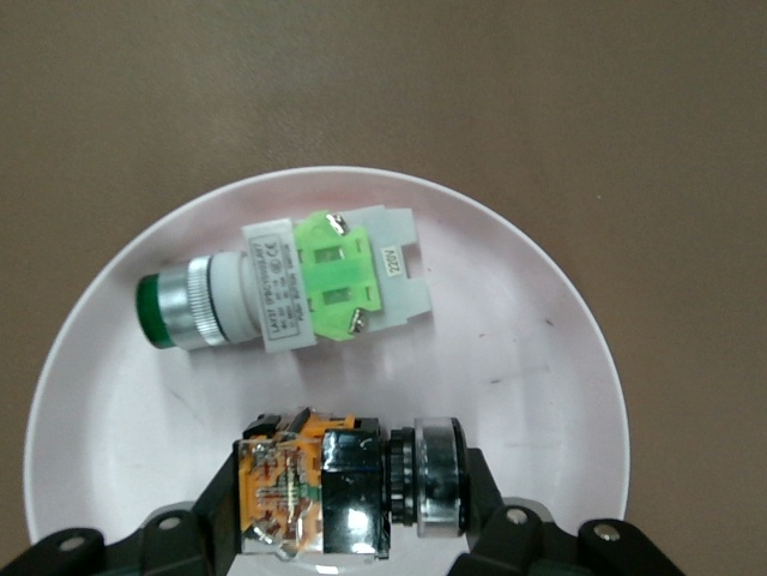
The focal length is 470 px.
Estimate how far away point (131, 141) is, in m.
0.153
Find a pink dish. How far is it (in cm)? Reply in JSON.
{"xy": [565, 361], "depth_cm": 15.8}
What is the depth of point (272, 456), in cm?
13.4
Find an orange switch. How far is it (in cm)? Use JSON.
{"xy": [340, 479], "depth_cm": 13.1}
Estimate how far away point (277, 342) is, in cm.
13.1
